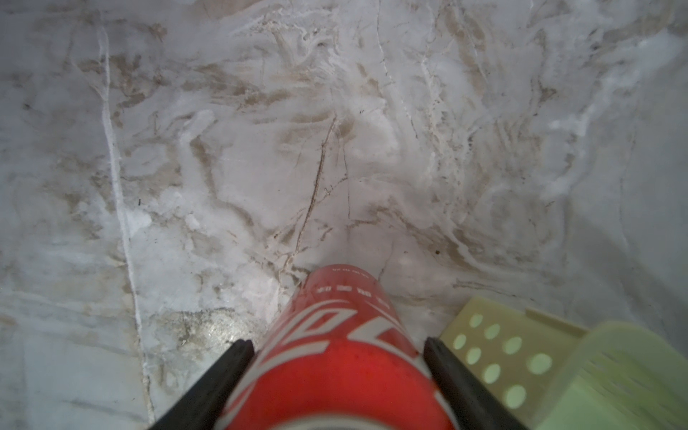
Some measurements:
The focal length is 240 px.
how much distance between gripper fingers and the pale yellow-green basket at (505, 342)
7.4 cm
